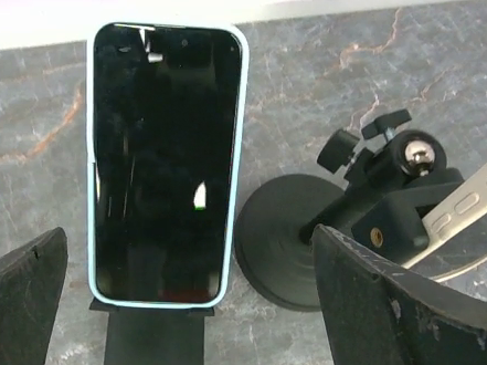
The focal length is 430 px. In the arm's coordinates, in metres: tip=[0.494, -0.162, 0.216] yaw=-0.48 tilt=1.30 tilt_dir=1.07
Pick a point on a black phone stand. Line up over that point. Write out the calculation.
Black phone stand: pixel (152, 344)
Where the gripper would land: (181, 290)
Error right in the image ≈ -0.018 m
Error up in the image ≈ -0.020 m
Image right, in the arm's axes = (cos(yaw), sin(yaw)) = (cos(-0.48), sin(-0.48)) = (0.887, -0.462)
Image up, in the arm's axes = (-sin(yaw), cos(yaw)) = (0.462, 0.887)
Move = error right · image right + error up · image up = -0.018 · (0.887, -0.462) + (-0.020) · (0.462, 0.887) = (-0.025, -0.009) m
Target = tip + move = (0.494, -0.162) + (-0.025, -0.009) = (0.469, -0.171) m
Length of the move = √((-0.025)² + (-0.009)²) = 0.027 m
Already lined up (within 0.02 m)? 0.027 ≥ 0.02, so no
